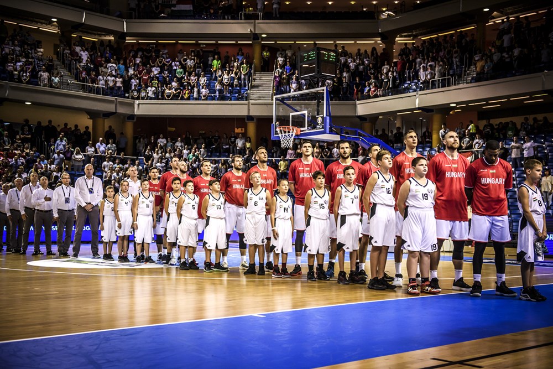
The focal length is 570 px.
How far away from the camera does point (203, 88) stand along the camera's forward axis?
3250 centimetres

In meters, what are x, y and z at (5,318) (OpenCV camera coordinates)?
(-3.19, 1.58, 6.76)

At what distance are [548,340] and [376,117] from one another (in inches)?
1105

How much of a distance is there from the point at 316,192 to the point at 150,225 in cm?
474

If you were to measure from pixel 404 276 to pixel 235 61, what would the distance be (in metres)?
24.0

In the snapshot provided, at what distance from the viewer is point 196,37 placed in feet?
115

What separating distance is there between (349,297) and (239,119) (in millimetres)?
29245

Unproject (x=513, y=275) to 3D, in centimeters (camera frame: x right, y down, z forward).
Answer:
(494, 189, 1196)

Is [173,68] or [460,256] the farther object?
[173,68]

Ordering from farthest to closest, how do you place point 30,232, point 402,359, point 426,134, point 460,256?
point 426,134 > point 30,232 > point 460,256 > point 402,359

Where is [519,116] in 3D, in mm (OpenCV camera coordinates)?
(13244, -3706, 31234)

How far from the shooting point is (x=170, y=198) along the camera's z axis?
1309cm

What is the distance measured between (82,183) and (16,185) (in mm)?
3359

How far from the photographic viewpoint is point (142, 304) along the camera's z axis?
7816 mm

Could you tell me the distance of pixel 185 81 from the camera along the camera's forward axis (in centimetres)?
3278

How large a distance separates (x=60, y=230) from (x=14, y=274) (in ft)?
16.1

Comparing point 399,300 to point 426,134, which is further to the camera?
point 426,134

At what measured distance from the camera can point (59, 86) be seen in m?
29.4

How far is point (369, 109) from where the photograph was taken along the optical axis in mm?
31469

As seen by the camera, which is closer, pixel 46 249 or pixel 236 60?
pixel 46 249

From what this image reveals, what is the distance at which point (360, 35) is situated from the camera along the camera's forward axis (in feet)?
112

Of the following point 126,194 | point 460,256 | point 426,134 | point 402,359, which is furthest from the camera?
point 426,134

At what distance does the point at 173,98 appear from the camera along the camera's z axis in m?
32.6
